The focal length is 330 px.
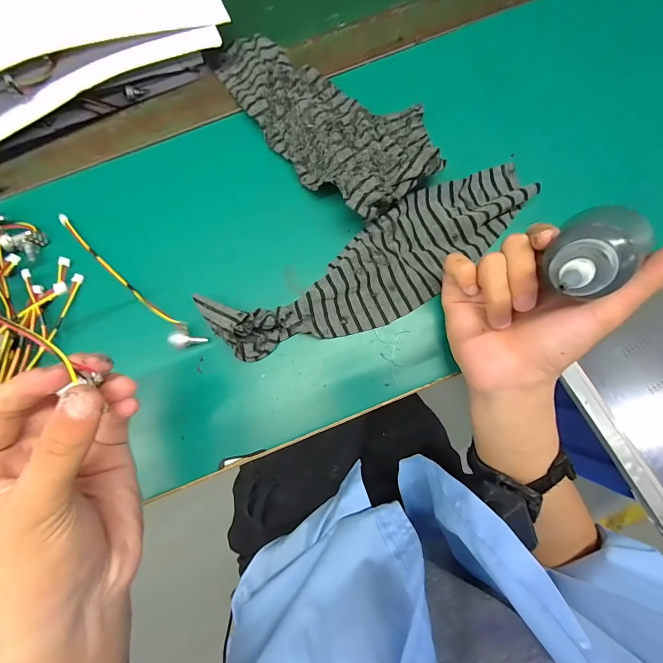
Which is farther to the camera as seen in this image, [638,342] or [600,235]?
[638,342]

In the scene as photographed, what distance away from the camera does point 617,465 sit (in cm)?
61.9

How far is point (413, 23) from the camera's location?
323mm

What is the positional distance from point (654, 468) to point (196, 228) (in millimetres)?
887

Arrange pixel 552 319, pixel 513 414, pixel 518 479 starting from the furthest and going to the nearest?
1. pixel 518 479
2. pixel 513 414
3. pixel 552 319

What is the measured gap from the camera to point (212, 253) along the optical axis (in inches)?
12.47

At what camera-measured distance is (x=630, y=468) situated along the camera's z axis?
0.606 m

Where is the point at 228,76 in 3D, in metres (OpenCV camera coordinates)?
(-0.099, -0.247, 0.315)

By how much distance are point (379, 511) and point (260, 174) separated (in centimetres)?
34.7

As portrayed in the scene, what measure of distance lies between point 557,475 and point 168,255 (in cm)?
39.2

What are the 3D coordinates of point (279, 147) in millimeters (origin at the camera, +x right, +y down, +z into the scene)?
(-48, -170, 301)

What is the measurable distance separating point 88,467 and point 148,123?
0.302 metres

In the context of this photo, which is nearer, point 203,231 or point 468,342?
point 468,342

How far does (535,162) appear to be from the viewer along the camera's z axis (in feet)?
2.432

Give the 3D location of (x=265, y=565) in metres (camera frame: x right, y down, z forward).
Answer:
(-0.072, 0.256, 0.357)

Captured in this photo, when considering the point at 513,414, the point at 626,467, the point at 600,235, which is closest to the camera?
the point at 600,235

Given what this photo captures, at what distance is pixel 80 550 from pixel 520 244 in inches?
11.92

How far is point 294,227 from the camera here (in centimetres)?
30.8

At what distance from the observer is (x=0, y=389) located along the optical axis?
0.157m

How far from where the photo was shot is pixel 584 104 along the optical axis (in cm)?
60.4

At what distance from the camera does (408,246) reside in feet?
0.937

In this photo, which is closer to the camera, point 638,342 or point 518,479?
point 518,479

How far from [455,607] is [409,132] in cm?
40.1
